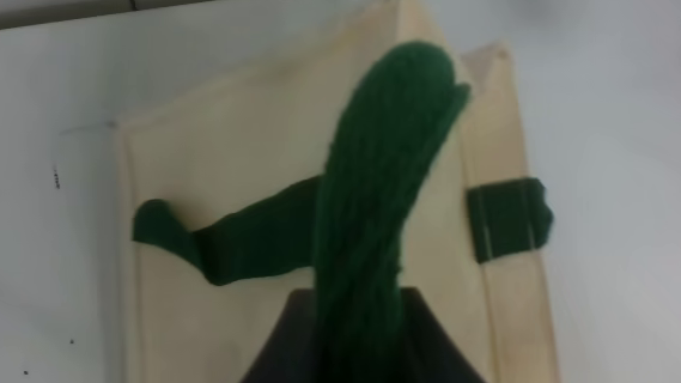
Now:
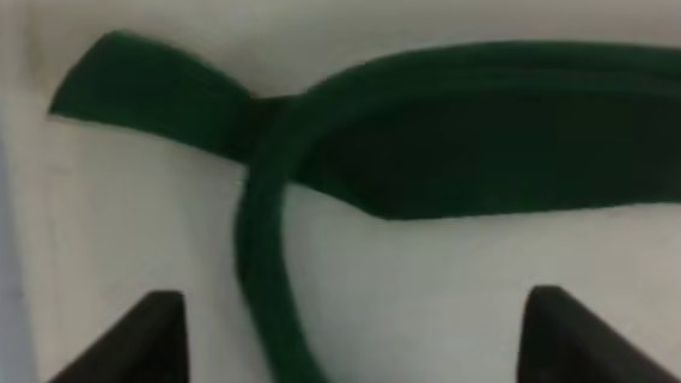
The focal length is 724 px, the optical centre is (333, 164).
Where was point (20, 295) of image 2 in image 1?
[125, 365]
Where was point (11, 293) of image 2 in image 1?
[120, 364]
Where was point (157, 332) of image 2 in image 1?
on the gripper
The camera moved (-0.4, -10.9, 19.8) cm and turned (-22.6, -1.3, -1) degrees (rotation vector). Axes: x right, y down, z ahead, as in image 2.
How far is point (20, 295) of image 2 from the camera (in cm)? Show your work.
In image 1: (125, 365)
Lens distortion: small
Without the rotation = (125, 365) rotated by (22.6, 1.3, 1) degrees = (148, 70)
Parallax in y = 70 - 295 = -225 px
Pixels from centre = 70 - 164 = -94 px
Depth = (focal length × move down - pixels from centre × move ahead) / parallax = (724 × (-10.9) - (-94) × 19.8) / (-225) = (-7891.6 - (-1861.2)) / (-225) = -6030.4 / (-225) = 26.8 cm
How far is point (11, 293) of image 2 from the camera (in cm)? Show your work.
In image 1: (120, 364)
Lens distortion: small
Without the rotation = (120, 364) rotated by (22.6, 1.3, 1) degrees = (143, 69)
Parallax in y = 69 - 293 = -224 px
Pixels from centre = 69 - 164 = -95 px
Depth = (focal length × move down - pixels from centre × move ahead) / parallax = (724 × (-10.9) - (-95) × 19.8) / (-224) = (-7891.6 - (-1881)) / (-224) = -6010.6 / (-224) = 26.8 cm
